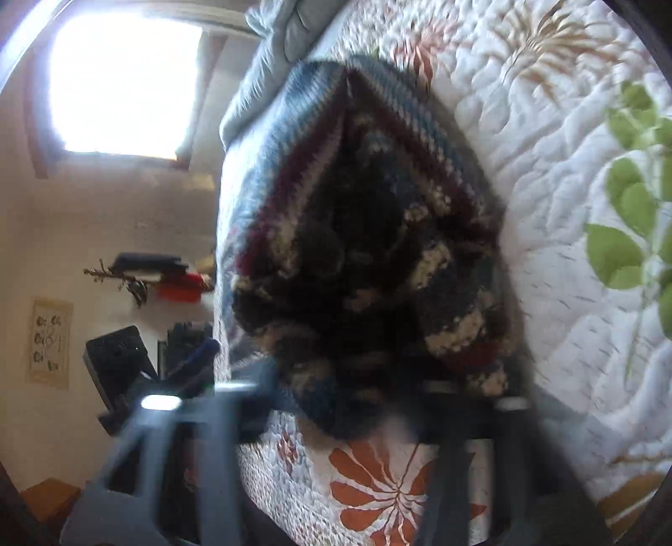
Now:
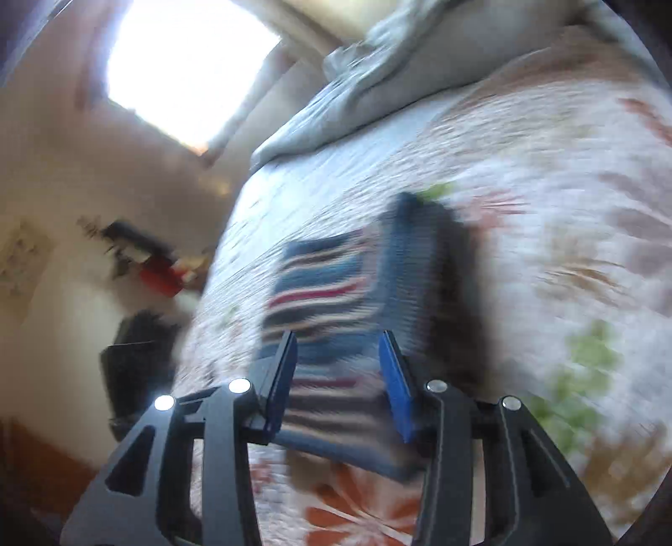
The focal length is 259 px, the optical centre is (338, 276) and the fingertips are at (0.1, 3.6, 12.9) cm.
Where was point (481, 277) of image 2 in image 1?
[445, 100]
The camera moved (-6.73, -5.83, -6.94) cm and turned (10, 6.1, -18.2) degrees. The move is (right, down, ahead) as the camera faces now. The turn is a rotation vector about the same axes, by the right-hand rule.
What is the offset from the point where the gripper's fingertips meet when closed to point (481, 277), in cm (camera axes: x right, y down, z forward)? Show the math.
In image 1: (445, 100)
Lens distortion: too large to triangulate
Estimated depth ≈ 21.2 cm
Right of the camera ≈ 13.2 cm
Down from the camera ≈ 0.1 cm
From the fingertips = (right, down, depth) - fingertips = (13.2, 0.1, 21.2) - (0.1, 3.6, 12.9) = (13.1, -3.5, 8.3) cm
Between the fingers? no
